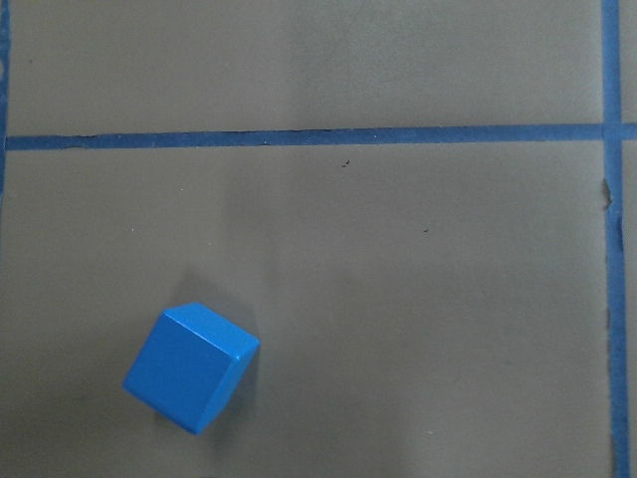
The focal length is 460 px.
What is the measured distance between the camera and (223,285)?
29.9 centimetres

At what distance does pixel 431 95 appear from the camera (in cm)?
28.9

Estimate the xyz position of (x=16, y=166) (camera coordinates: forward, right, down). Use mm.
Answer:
(319, -211, -49)

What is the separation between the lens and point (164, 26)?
31.2cm

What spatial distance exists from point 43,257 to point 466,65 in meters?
0.307

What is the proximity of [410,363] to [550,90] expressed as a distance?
0.618ft

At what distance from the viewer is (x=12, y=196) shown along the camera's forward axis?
319 mm

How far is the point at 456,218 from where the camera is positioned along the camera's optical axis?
284 millimetres

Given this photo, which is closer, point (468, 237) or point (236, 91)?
point (468, 237)

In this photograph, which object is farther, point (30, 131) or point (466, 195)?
point (30, 131)

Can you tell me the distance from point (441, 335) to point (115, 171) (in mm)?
238

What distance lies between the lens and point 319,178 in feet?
0.967

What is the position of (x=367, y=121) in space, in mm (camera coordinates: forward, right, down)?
(293, 31, -74)

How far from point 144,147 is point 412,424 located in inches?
9.77

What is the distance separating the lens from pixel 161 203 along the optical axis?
30.6 cm

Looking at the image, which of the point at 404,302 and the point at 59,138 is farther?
the point at 59,138

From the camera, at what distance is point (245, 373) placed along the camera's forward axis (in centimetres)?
29.5

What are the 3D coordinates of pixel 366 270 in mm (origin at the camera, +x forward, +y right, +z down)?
(289, 29, 21)

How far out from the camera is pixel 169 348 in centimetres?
25.1

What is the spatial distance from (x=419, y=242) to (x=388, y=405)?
102 mm

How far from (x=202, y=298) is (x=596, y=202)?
251 mm
